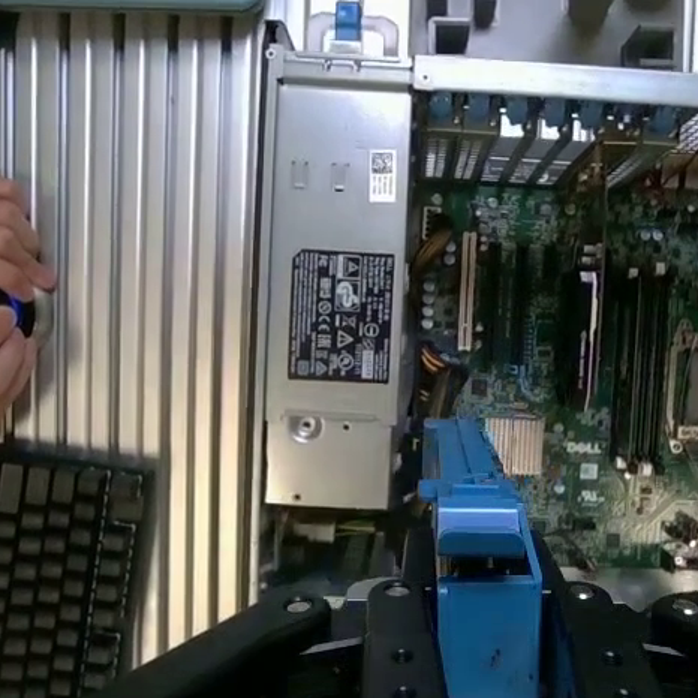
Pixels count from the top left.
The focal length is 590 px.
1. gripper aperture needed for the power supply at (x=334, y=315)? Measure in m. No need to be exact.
0.07m.
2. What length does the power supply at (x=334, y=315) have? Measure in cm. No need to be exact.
22cm.
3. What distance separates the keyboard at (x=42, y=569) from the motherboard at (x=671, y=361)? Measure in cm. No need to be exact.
49cm.
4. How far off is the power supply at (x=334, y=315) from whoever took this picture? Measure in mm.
293mm.
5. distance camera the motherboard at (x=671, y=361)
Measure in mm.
448mm.
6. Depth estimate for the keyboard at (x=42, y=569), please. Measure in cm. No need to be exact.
43cm.
